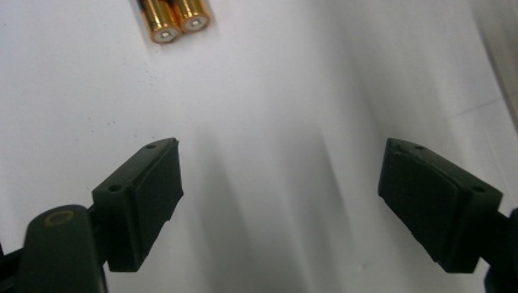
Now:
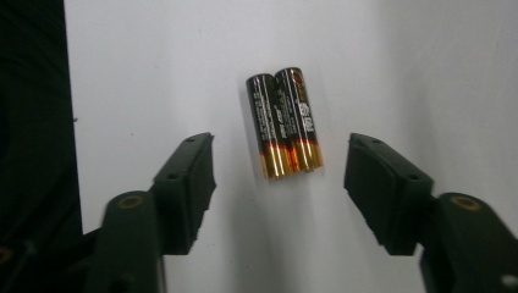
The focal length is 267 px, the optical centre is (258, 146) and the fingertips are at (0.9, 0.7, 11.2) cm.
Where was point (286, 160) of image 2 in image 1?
[168, 13]
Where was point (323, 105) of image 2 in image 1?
out of view
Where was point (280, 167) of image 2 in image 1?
[162, 20]
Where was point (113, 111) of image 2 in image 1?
out of view
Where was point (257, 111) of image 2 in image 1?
out of view
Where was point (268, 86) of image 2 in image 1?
out of view
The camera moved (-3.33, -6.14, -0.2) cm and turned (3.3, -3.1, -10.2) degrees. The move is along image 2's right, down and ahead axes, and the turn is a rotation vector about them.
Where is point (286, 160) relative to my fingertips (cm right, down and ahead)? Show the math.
In image 1: (168, 13)
Lens distortion: small
Corrected for the turn = (168, 13) rotated by (-3.3, 3.1, 10.2) degrees = (208, 21)
Disparity in y = 21 − 160 = -139 px
Pixels from centre = 21 − 146 = -125 px
Depth = (focal length × move down − pixels from centre × move ahead) ÷ disparity = (267 × (-6.14) − (-125) × (-0.2)) ÷ (-139) = (-1639.38 − 25) ÷ (-139) = -1664.38 ÷ (-139) = 12.0 cm
Right of the camera = (x − centre x) × depth ÷ focal length = (286 − 258) × 12.0 ÷ 267 = 1.3 cm
Down from the camera = (y − centre y) × depth ÷ focal length = (160 − 146) × 12.0 ÷ 267 = 0.6 cm
From the fingertips = (right, down, depth) − fingertips = (1.3, 0.6, 12.0) − (0.9, 0.7, 11.2) = (0.4, -0.1, 0.8) cm
Would closing now pinch that exact spot? maybe
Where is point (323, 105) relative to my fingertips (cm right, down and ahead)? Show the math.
In image 1: out of view, so can't triangulate
Depth by eye ≈ 13.7 cm
Right of the camera = (x − centre x) × depth ÷ focal length = (323 − 258) × 13.7 ÷ 267 = 3.3 cm
Down from the camera = (y − centre y) × depth ÷ focal length = (105 − 146) × 13.7 ÷ 267 = -2.1 cm
From the fingertips = (right, down, depth) − fingertips = (3.3, -2.1, 13.7) − (0.9, 0.7, 11.2) = (2.4, -2.8, 2.5) cm
Would closing now pinch that exact spot? no
